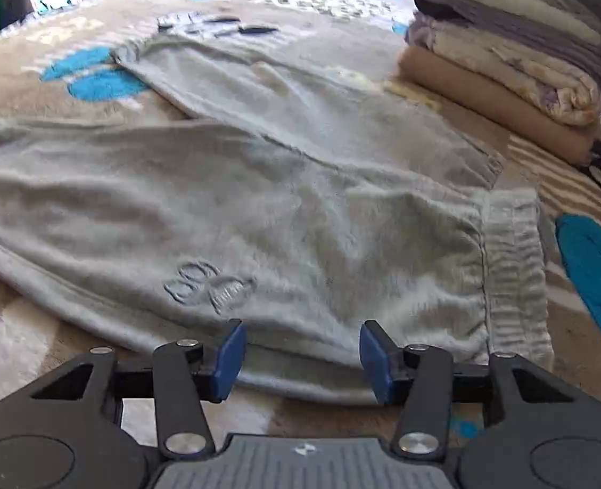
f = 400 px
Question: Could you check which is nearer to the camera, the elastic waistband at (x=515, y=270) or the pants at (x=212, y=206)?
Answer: The elastic waistband.

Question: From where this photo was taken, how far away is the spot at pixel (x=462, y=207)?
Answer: Roughly 221 millimetres from the viewpoint.

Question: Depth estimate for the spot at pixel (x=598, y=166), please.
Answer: It's about 348 millimetres away.

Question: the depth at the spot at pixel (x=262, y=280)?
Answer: I'd say 192 millimetres.

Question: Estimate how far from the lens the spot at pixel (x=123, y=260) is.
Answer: Approximately 200 millimetres.

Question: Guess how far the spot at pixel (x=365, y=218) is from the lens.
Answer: Approximately 217 millimetres.

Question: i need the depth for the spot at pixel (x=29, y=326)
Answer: 172 millimetres, roughly.

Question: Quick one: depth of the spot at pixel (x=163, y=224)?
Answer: I'd say 219 millimetres.

